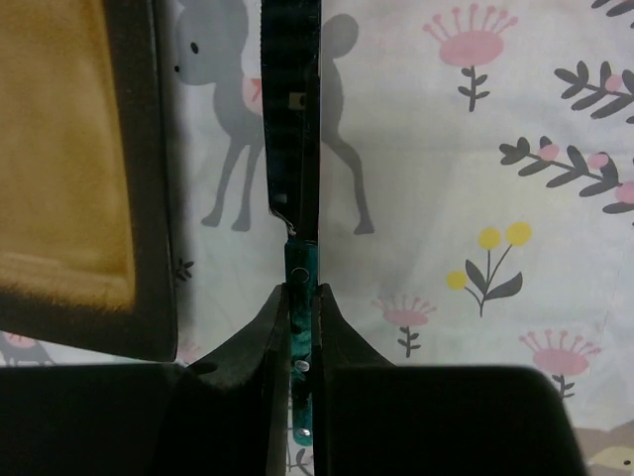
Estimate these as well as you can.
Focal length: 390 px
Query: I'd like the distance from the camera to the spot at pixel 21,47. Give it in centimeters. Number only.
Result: 15.9
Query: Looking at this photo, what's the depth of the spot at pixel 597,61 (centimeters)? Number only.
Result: 11.0
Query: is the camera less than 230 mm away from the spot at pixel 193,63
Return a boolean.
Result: true
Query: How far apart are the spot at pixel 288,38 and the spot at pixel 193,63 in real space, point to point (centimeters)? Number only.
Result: 5.0
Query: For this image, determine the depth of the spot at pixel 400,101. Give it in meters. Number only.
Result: 0.128
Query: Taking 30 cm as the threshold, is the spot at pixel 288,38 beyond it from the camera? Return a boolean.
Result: false
